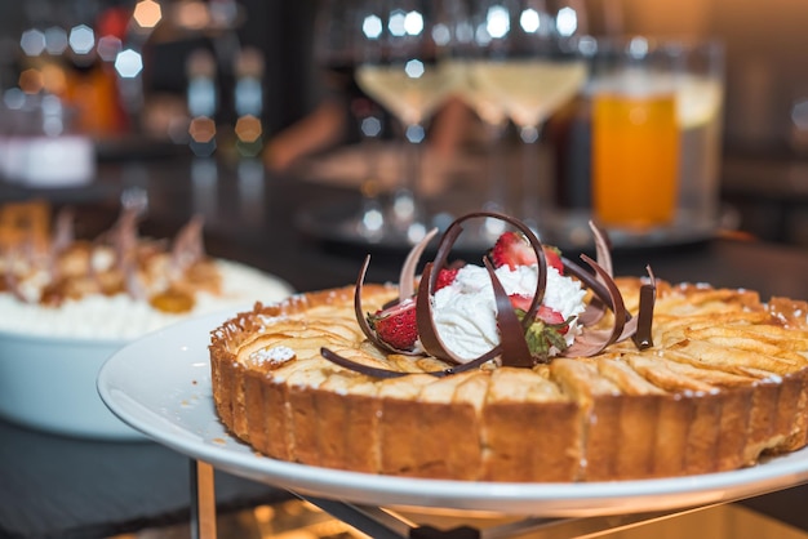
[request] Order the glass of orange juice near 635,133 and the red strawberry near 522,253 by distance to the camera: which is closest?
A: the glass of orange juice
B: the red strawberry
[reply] B
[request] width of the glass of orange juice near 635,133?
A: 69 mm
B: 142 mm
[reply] A
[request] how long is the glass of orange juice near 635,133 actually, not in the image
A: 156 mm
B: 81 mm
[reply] A
